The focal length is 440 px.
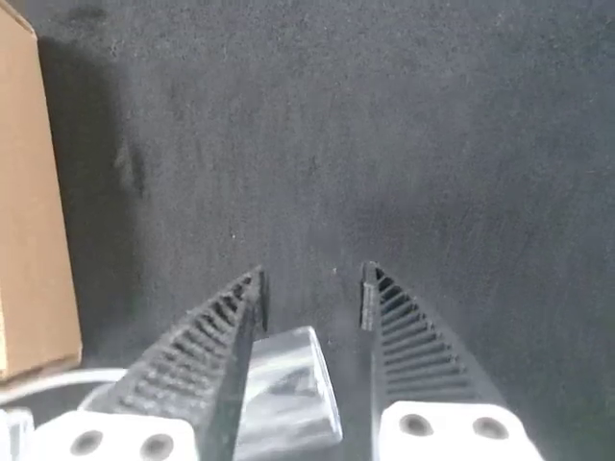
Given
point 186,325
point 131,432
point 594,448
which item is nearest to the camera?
point 131,432

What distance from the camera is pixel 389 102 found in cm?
19.3

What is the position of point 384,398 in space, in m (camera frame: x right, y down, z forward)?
(0.016, 0.033, 0.085)

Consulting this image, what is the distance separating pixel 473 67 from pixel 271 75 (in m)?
0.09

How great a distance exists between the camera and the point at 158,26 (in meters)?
0.20

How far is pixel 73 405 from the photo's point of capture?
7.38 inches

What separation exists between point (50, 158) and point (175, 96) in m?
0.06

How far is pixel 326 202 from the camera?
190mm

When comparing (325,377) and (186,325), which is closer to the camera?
(186,325)

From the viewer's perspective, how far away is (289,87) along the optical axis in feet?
0.64

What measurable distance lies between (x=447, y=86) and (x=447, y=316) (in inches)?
3.93

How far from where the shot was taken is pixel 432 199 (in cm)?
18.9

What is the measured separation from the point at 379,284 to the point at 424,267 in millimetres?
70

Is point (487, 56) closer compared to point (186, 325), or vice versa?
point (186, 325)

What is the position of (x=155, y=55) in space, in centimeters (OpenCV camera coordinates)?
(-6.6, -7.7, 19.8)

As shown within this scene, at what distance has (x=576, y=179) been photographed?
18.8 centimetres

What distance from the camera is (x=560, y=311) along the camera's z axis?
0.18 metres
